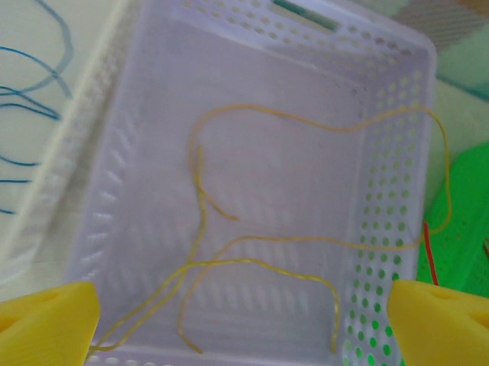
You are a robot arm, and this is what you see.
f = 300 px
<question>The lilac basket located at [321, 183] sits on which side of the fingers, left or right?</question>
<answer>Right.</answer>
<question>Would you say the green basket located at [459, 229] is left or right of the gripper?</question>
<answer>Right.</answer>
<question>Is the lilac basket located at [321, 183] still farther away than 49 centimetres along the line the tool tip is pointing? Return a boolean.</question>
<answer>False</answer>
